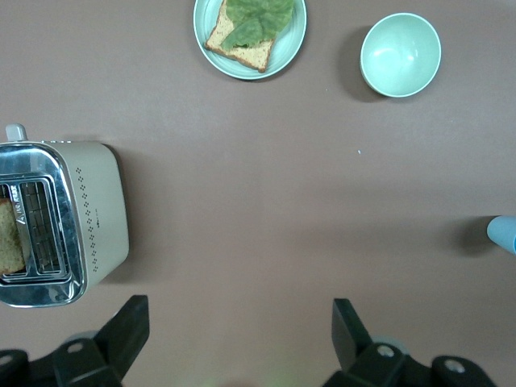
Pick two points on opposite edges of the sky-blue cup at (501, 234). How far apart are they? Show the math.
Actual size ≈ 6.0 cm
Edge pixels: (501, 216), (501, 247)
Size in pixels = 247 − 216 = 31 px
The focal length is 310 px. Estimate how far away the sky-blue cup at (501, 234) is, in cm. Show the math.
Distance from the camera = focal length × actual size ÷ size in pixels = 310 × 6.0 ÷ 31 = 60.0 cm
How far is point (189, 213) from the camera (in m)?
0.628
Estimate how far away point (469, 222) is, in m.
0.621
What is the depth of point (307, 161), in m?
0.607
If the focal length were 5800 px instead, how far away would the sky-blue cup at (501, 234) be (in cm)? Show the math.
Distance from the camera = focal length × actual size ÷ size in pixels = 5800 × 6.0 ÷ 31 = 1122.6 cm
